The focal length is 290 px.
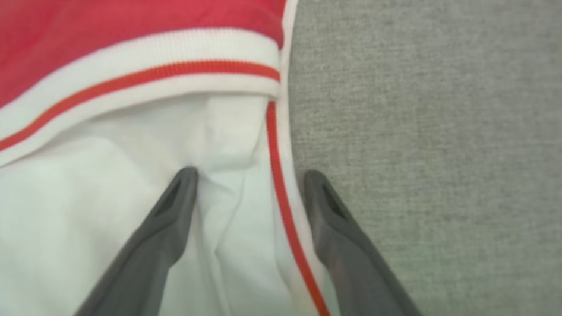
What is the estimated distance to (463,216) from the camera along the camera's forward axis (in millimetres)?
98

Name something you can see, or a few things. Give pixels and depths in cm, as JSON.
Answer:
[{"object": "white panel", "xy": [53, 236], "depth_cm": 9.3}]

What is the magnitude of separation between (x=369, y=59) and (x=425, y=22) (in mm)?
23

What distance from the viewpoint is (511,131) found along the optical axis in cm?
10.0

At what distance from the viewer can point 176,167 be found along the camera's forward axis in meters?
0.096

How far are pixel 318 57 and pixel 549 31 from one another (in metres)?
0.081

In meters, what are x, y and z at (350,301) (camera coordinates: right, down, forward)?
(0.016, 0.033, 0.069)

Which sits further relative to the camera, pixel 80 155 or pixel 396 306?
pixel 80 155

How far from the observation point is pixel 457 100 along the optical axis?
3.97 inches

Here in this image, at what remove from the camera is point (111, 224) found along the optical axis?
0.308 feet

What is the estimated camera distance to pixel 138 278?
0.208 ft

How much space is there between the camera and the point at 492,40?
0.339ft

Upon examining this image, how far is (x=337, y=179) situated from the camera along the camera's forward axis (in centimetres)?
9.8

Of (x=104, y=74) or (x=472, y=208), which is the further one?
(x=472, y=208)

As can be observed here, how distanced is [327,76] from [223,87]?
0.038 m

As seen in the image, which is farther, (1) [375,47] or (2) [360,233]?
(1) [375,47]

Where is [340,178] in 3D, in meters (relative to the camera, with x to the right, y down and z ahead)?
(0.019, 0.007, 0.098)

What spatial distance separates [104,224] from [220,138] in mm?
51
